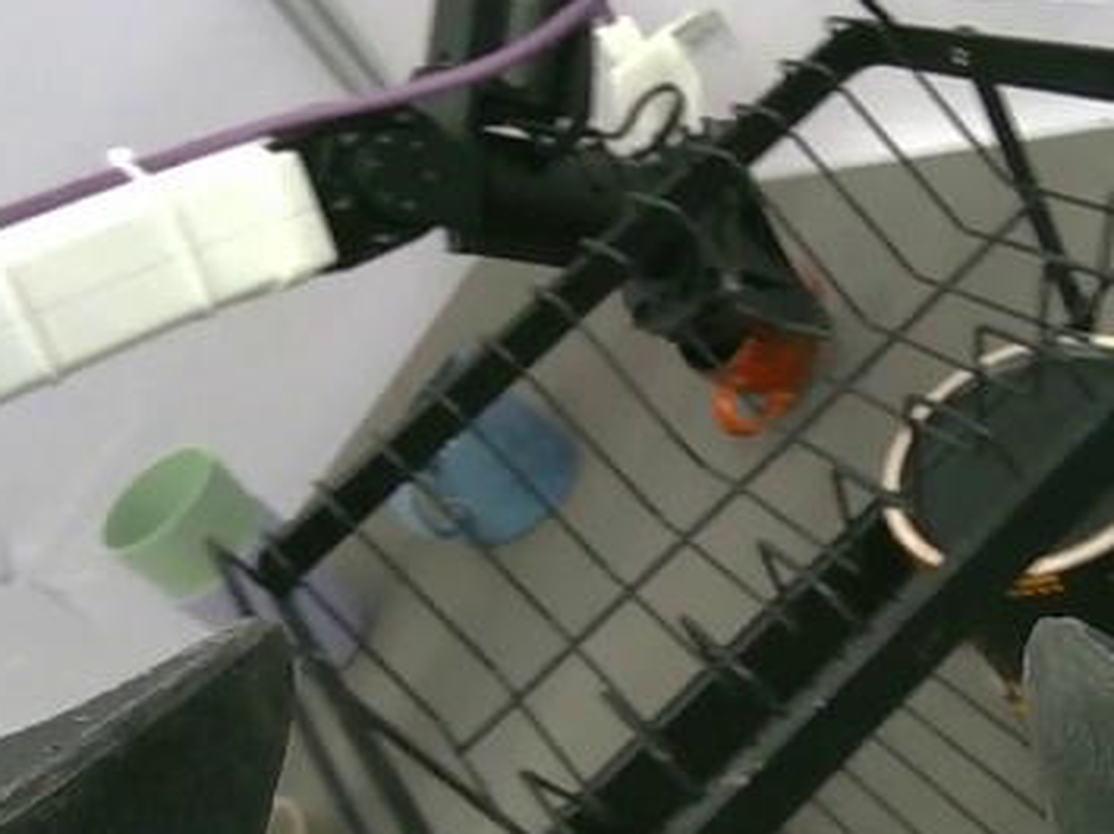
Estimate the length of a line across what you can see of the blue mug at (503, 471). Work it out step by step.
True span ≈ 10.2 cm
Opposite edges: (433, 537), (555, 424)
Span in the image = √((555 - 433)² + (537 - 424)²) = 166 px
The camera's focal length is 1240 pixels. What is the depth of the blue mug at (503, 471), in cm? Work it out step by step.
Depth = focal length · true span / span in the image = 1240 · 10.2 / 166 = 76.2 cm
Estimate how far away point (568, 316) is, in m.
0.365
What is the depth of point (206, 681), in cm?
12.3
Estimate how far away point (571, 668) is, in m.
0.650
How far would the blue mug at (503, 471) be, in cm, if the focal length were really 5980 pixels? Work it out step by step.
Depth = focal length · true span / span in the image = 5980 · 10.2 / 166 = 367.4 cm
